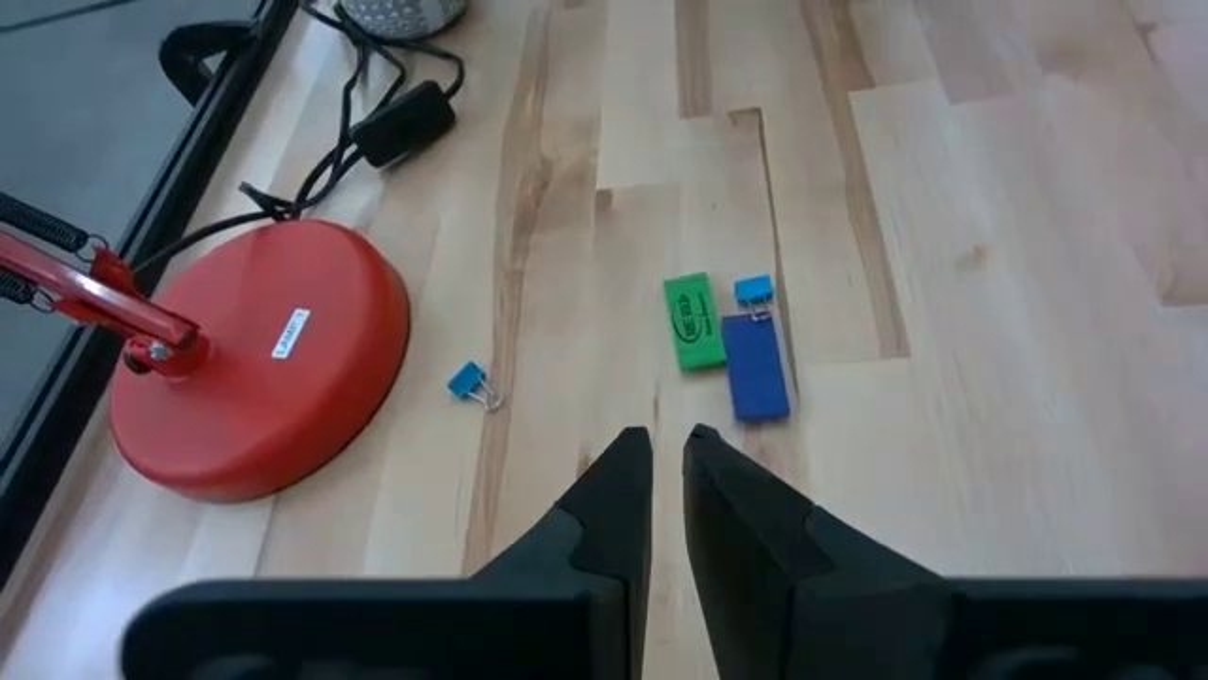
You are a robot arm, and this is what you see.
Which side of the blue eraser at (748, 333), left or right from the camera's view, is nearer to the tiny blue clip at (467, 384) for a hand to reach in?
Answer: left
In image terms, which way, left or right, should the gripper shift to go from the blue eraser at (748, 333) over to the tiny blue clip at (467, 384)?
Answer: left
